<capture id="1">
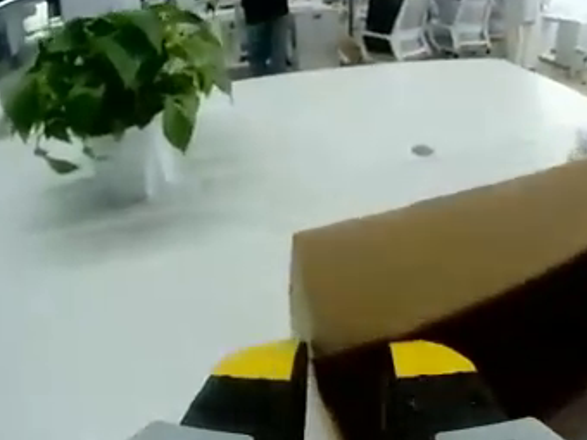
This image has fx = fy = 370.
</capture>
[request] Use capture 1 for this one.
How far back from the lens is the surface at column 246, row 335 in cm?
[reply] The depth of the surface at column 246, row 335 is 34.2 cm.
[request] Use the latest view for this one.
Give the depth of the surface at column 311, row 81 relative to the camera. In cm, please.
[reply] The camera's distance to the surface at column 311, row 81 comes out to 94.9 cm.
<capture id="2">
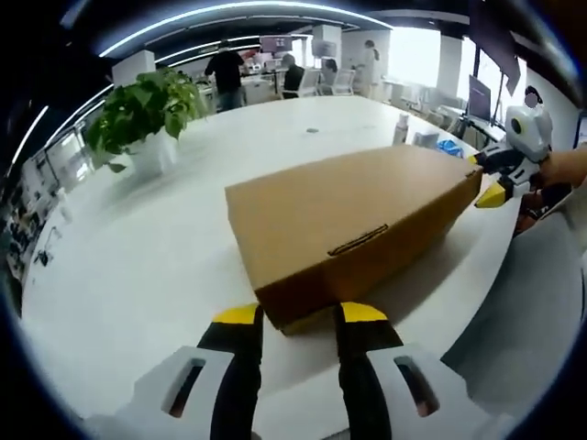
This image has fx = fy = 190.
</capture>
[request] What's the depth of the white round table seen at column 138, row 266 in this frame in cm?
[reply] The camera sees the white round table seen at column 138, row 266 at a depth of 22.8 cm.
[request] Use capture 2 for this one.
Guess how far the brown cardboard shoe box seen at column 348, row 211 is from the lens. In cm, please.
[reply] Looking through the camera, the brown cardboard shoe box seen at column 348, row 211 is about 11.9 cm away.
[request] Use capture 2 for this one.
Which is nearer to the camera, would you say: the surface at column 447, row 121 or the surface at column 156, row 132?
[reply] Looking at the surface at column 447, row 121 and the surface at column 156, row 132, the camera sits closer to the surface at column 156, row 132.
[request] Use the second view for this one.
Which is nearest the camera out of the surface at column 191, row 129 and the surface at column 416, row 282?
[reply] The nearer to the camera, of the surface at column 191, row 129 and the surface at column 416, row 282, is the surface at column 416, row 282.
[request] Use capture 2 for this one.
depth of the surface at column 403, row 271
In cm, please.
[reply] The surface at column 403, row 271 appears at a camera distance of 21.9 cm.
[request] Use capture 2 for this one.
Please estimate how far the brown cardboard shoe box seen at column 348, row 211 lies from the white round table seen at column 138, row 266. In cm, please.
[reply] The distance from the brown cardboard shoe box seen at column 348, row 211 to the white round table seen at column 138, row 266 is 32.7 cm.
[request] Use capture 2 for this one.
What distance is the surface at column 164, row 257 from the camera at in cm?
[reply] The surface at column 164, row 257 sits 24.2 cm from the camera.
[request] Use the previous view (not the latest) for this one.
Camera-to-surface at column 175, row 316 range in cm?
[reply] The camera's distance to the surface at column 175, row 316 comes out to 36.6 cm.
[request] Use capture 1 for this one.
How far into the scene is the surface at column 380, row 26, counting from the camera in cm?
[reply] The depth of the surface at column 380, row 26 is 238.1 cm.
